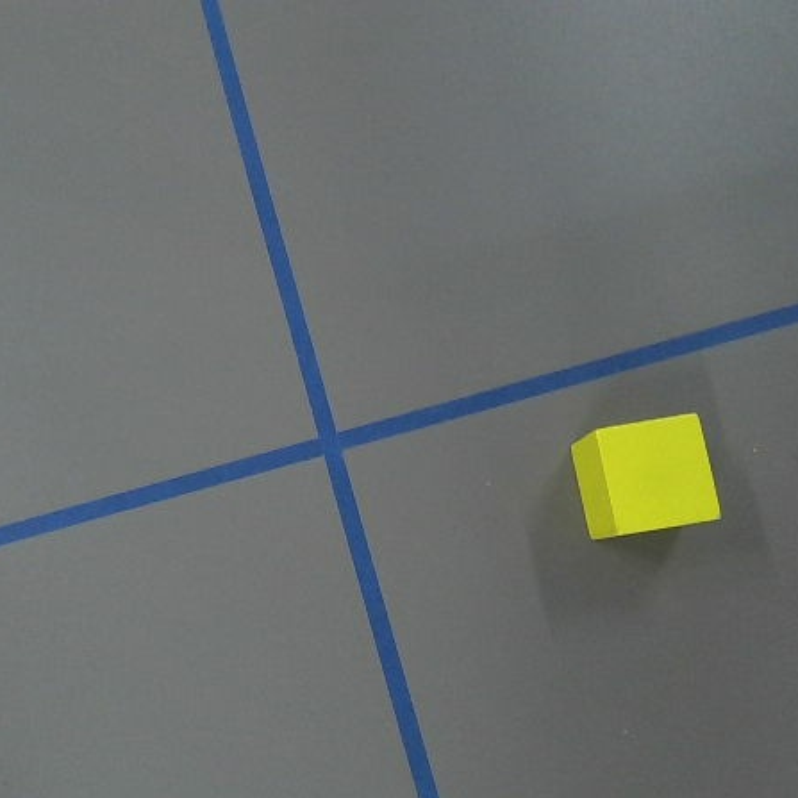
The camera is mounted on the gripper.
the yellow block at <643, 473> real width (inches) ... 2.5
estimated depth of the yellow block at <643, 473> (inches) ... 15.3
